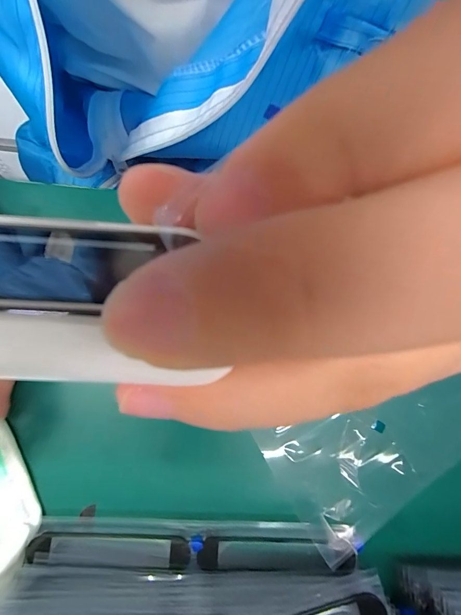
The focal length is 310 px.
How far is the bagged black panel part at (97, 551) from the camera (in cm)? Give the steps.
Edges: (26, 549), (191, 554)
Real size ≈ 8.4 cm
Size in the image = √((191 - 26)² + (554 - 549)²) = 165 px
Depth = focal length × real size / size in the image = 310 × 8.4 / 165 = 15.8 cm
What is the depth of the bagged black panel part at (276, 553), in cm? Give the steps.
Edges: (196, 553), (355, 558)
Real size ≈ 8.1 cm
Size in the image = √((355 - 196)² + (558 - 553)²) = 159 px
Depth = focal length × real size / size in the image = 310 × 8.1 / 159 = 15.8 cm
